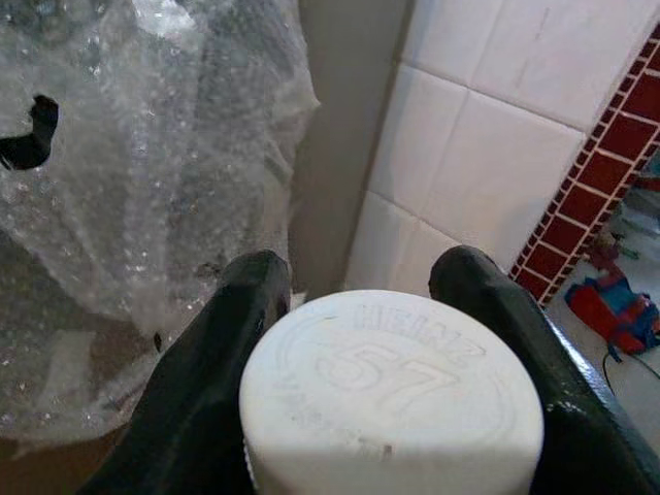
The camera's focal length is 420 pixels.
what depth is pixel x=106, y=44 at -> Around 22.5 cm
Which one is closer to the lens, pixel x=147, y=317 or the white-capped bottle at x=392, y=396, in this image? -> The white-capped bottle at x=392, y=396
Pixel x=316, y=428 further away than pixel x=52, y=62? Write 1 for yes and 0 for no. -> 0
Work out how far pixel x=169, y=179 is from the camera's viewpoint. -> Around 27.3 cm
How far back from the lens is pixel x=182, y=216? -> Around 28.9 cm
